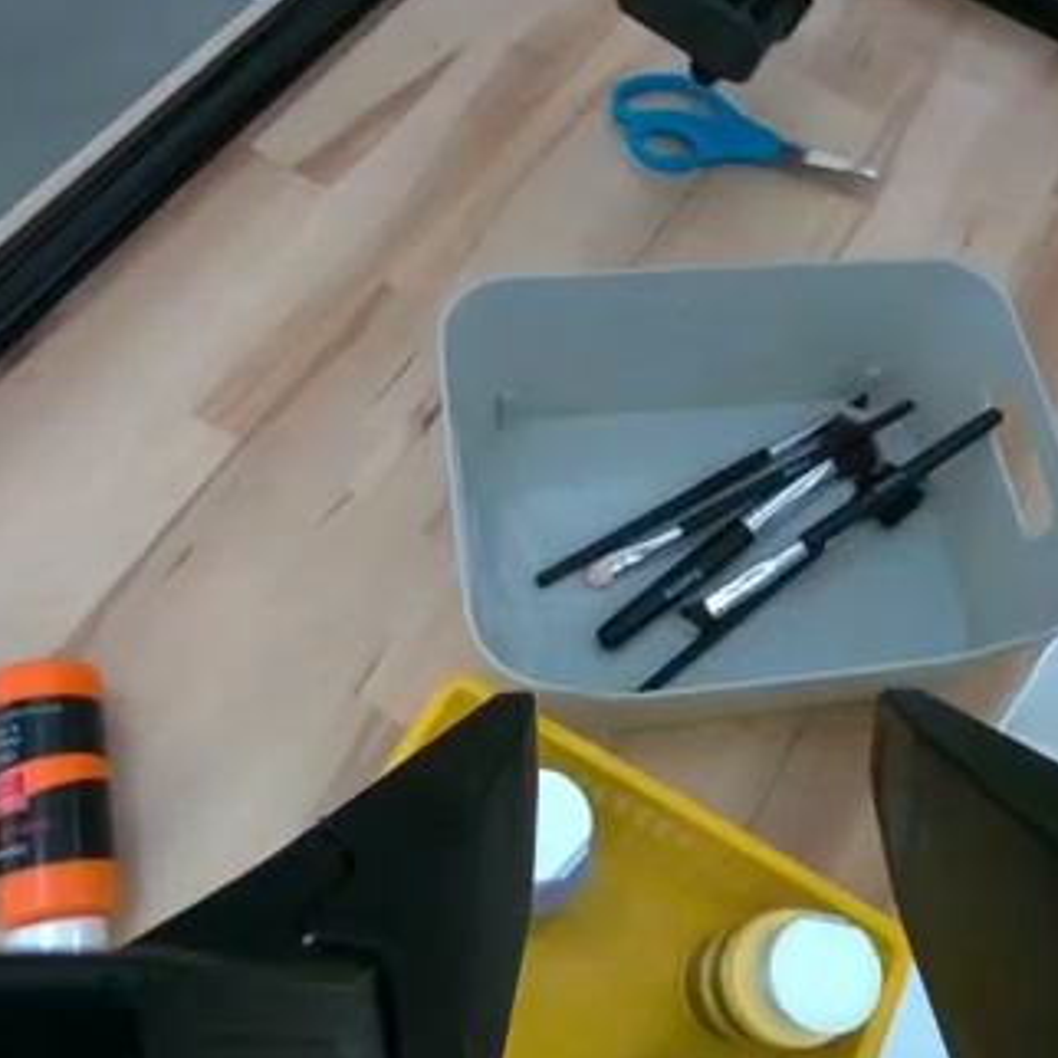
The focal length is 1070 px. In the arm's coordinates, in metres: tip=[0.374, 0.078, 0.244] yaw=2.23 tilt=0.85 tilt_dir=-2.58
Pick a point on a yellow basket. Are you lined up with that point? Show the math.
Yellow basket: at (688, 875)
Going straight down, the gripper lands at: (575, 1001)
Error right in the image ≈ 0.034 m
Error up in the image ≈ 0.036 m
Image right, in the arm's axes = (cos(yaw), sin(yaw)) = (cos(2.23), sin(2.23)) = (-0.612, 0.790)
Image up, in the arm's axes = (-sin(yaw), cos(yaw)) = (-0.790, -0.612)
Move = error right · image right + error up · image up = 0.034 · (-0.612, 0.790) + 0.036 · (-0.790, -0.612) = (-0.049, 0.005) m
Goal = tip + move = (0.374, 0.078) + (-0.049, 0.005) = (0.325, 0.083) m
Distance to move = √((-0.049)² + 0.005²) = 0.049 m
Lined up (within 0.02 m)? 0.049 ≥ 0.02, so no
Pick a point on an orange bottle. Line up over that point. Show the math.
Orange bottle: at (44, 734)
Going straight down, the gripper lands at: (575, 1001)
Error right in the image ≈ -0.162 m
Error up in the image ≈ 0.069 m
Image right, in the arm's axes = (cos(yaw), sin(yaw)) = (cos(2.23), sin(2.23)) = (-0.612, 0.790)
Image up, in the arm's axes = (-sin(yaw), cos(yaw)) = (-0.790, -0.612)
Move = error right · image right + error up · image up = -0.162 · (-0.612, 0.790) + 0.069 · (-0.790, -0.612) = (0.045, -0.170) m
Goal = tip + move = (0.374, 0.078) + (0.045, -0.170) = (0.419, -0.092) m
Distance to move = √(0.045² + (-0.170)²) = 0.176 m
Lined up to begin with (within 0.02 m)? 0.176 ≥ 0.02, so no
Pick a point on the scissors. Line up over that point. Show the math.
Scissors: at (688, 136)
Going straight down, the gripper lands at: (575, 1001)
Error right in the image ≈ 0.042 m
Error up in the image ≈ 0.362 m
Image right, in the arm's axes = (cos(yaw), sin(yaw)) = (cos(2.23), sin(2.23)) = (-0.612, 0.790)
Image up, in the arm's axes = (-sin(yaw), cos(yaw)) = (-0.790, -0.612)
Move = error right · image right + error up · image up = 0.042 · (-0.612, 0.790) + 0.362 · (-0.790, -0.612) = (-0.312, -0.188) m
Goal = tip + move = (0.374, 0.078) + (-0.312, -0.188) = (0.062, -0.110) m
Distance to move = √((-0.312)² + (-0.188)²) = 0.364 m
Lined up to begin with (within 0.02 m)? 0.364 ≥ 0.02, so no
